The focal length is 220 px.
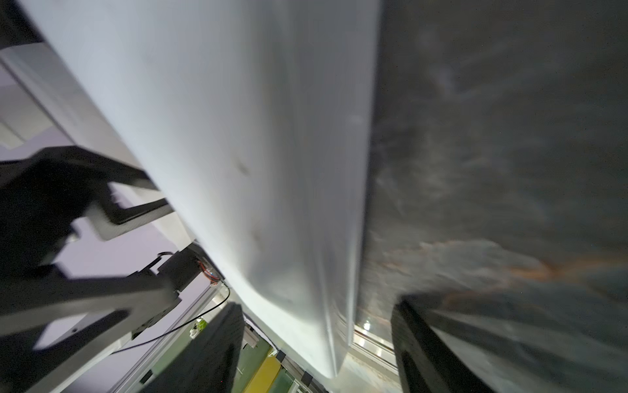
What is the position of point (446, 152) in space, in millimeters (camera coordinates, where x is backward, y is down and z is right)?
(-47, -8, 28)

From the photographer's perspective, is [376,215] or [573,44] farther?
[376,215]

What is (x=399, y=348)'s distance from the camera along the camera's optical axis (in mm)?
87

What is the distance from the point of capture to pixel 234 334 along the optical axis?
0.289 ft

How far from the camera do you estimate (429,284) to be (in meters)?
0.076

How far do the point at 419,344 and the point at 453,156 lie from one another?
0.189ft

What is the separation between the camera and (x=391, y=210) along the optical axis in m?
0.066

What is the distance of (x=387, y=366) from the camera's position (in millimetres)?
155

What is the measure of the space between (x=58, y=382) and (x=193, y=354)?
66 millimetres

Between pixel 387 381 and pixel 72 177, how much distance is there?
0.262 m

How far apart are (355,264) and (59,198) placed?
0.589 ft

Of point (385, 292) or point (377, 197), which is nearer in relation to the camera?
point (377, 197)

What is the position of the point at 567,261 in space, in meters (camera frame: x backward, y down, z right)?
(-0.046, 0.014, 0.053)

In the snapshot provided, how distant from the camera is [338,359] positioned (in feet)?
0.443

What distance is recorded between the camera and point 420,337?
2.84 inches

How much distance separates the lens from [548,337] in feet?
0.198

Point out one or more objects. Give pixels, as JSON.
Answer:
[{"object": "case", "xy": [255, 136]}]

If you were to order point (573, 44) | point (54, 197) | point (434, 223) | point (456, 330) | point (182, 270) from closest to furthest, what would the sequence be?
point (573, 44), point (434, 223), point (456, 330), point (54, 197), point (182, 270)
